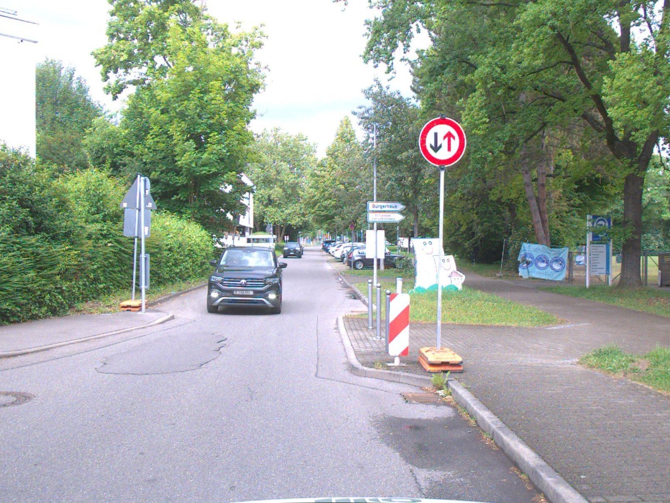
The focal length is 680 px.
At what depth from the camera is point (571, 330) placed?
14.2 meters

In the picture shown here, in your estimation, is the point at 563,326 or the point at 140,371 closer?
the point at 140,371

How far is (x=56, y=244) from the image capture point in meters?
13.8

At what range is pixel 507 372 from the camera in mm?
7954

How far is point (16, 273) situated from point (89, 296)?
3.14 m

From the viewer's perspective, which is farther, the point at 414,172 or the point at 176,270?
the point at 414,172

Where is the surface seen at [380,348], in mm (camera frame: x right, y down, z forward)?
(708, 1430, 10542)

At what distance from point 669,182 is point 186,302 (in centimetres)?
2387

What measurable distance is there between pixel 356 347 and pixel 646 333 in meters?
7.21

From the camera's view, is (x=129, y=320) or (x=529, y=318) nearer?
(x=129, y=320)

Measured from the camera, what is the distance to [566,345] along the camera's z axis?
11601mm

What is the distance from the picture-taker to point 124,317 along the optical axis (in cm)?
1412

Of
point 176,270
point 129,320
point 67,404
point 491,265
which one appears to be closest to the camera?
point 67,404

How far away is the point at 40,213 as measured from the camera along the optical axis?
13.3 m

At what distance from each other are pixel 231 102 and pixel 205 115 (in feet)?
9.92

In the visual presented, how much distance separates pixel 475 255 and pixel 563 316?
3779 cm

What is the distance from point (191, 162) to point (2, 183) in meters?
17.3

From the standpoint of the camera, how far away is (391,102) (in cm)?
2508

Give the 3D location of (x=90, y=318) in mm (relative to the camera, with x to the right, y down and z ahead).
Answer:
(-5066, 1321, 13991)

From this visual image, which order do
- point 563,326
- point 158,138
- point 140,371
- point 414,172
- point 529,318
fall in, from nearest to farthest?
point 140,371, point 563,326, point 529,318, point 414,172, point 158,138

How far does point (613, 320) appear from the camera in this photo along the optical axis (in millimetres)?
16748

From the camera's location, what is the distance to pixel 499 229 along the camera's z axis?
45853 mm

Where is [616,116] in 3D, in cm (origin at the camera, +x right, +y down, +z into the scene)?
(660, -302, 1588)
